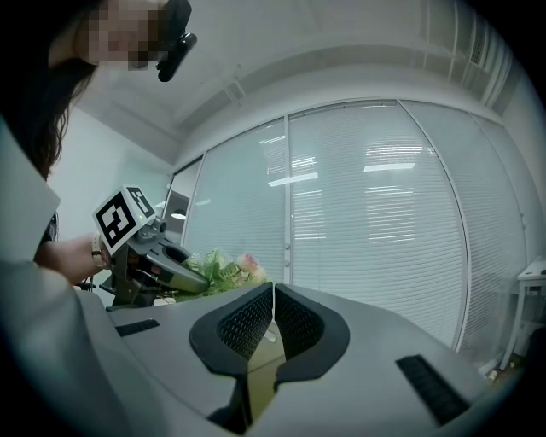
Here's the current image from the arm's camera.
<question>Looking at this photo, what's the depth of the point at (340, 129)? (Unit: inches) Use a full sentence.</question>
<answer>The point at (340, 129) has a depth from the camera of 31.5 in.</answer>
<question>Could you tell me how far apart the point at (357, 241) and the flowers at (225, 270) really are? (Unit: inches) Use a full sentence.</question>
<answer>distance from the point at (357, 241) to the flowers at (225, 270) is roughly 25.5 in</answer>
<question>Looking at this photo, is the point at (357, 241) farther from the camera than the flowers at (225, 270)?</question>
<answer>Yes</answer>
